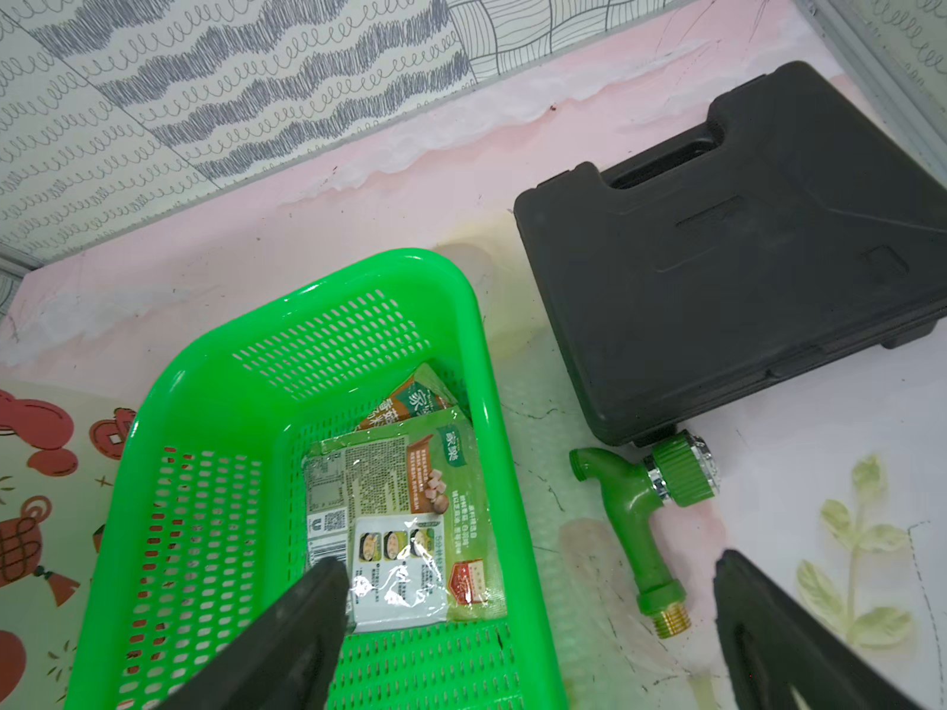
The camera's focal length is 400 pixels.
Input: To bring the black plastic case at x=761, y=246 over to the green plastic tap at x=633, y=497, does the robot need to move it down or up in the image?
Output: Down
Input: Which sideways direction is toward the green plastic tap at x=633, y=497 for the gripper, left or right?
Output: Right
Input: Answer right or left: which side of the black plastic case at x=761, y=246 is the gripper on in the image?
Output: Left
